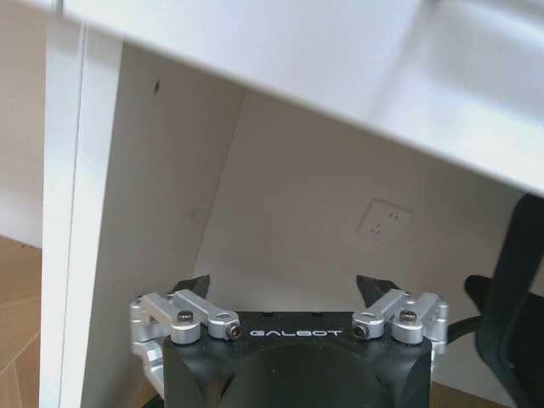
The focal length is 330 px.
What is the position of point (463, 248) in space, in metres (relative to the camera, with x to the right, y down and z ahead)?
(0.407, 0.089, 0.692)

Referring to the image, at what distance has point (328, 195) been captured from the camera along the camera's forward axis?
674mm

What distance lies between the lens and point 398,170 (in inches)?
25.43

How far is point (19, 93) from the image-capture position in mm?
671

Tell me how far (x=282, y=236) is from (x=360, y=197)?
0.18 m

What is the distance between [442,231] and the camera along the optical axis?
0.68 meters

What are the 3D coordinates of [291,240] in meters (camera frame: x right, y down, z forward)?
(0.050, 0.076, 0.727)

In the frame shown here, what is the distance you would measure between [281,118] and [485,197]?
1.420 feet

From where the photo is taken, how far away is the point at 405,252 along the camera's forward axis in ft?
2.32

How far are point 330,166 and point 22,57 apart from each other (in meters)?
0.64

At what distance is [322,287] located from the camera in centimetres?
76.9

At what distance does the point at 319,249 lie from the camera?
2.386 feet

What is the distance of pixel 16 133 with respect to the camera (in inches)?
27.77

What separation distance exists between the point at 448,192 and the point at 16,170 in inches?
36.93

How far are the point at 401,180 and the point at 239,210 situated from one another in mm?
334

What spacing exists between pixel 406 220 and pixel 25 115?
0.82 metres

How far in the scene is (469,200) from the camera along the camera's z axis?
2.161 feet

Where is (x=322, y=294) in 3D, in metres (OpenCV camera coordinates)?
(0.124, 0.204, 0.769)
